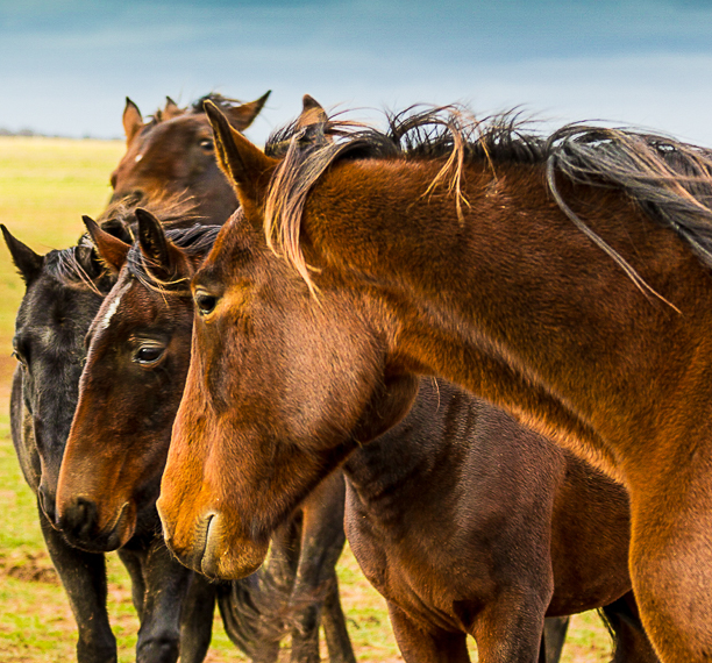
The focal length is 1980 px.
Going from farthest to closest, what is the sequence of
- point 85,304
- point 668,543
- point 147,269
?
point 85,304
point 147,269
point 668,543

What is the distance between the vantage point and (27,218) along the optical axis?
70209mm

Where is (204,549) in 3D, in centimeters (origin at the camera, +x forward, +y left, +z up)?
(515, 39, -57)

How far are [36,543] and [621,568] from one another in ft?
33.7

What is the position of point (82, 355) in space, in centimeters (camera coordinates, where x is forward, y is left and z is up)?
(841, 116, -10)

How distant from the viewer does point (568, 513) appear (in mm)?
7804

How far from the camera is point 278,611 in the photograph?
33.4 feet

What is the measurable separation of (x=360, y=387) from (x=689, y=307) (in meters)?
0.90

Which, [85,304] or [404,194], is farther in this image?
[85,304]

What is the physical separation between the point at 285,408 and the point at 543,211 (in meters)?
0.82

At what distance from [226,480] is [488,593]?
2.18 m

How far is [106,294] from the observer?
864 cm

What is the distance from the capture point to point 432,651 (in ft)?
25.3

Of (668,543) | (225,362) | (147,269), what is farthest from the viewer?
(147,269)

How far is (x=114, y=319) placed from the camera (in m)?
7.69

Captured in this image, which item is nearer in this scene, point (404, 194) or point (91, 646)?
point (404, 194)

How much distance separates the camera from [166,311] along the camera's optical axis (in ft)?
26.0

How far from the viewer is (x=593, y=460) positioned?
4.90 meters

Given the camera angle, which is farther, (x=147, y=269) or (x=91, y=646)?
(x=91, y=646)

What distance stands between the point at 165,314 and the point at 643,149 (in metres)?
3.62

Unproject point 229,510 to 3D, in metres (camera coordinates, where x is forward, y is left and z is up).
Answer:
(5.08, 0.32, -0.46)

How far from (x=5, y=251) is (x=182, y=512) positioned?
2230 inches

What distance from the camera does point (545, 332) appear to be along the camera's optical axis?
4596mm
